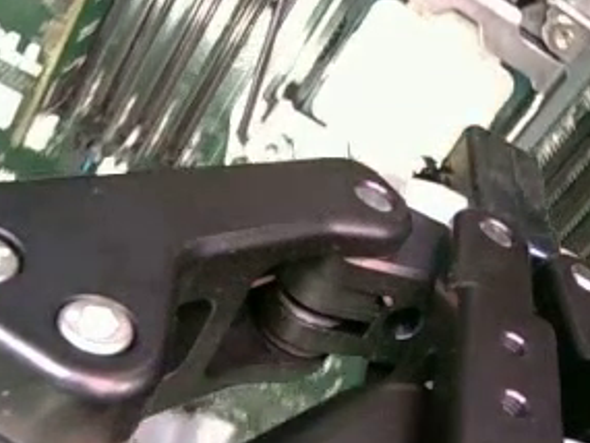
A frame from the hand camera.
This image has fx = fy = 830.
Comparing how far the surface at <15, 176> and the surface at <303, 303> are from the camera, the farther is the surface at <15, 176>.
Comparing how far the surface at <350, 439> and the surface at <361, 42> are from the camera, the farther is the surface at <361, 42>.
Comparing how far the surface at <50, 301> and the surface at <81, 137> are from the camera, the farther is the surface at <81, 137>.
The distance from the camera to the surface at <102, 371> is 70 millimeters.
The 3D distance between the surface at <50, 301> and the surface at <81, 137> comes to 160 millimeters.
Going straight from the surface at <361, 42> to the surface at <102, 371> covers 154 millimeters.
